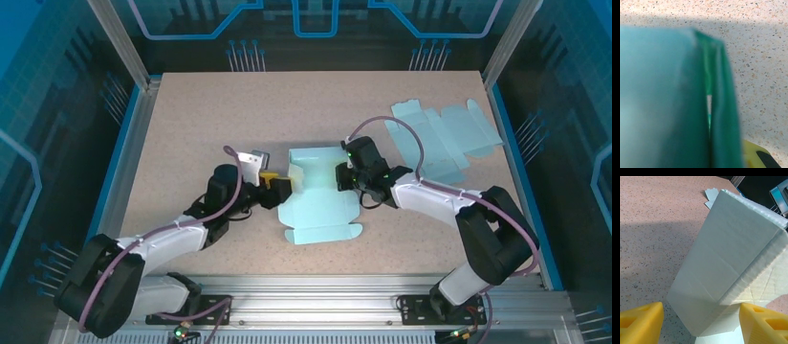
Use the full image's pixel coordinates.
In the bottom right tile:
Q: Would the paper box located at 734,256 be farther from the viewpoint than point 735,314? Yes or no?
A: no
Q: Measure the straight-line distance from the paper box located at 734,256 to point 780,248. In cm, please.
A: roughly 2.4 centimetres
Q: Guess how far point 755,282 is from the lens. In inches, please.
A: Roughly 3.2 inches from the viewpoint.
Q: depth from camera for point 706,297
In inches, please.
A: About 3.9 inches from the camera.
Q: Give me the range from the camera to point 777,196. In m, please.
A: Looks like 0.170 metres.
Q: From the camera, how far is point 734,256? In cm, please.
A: About 8.1 centimetres.
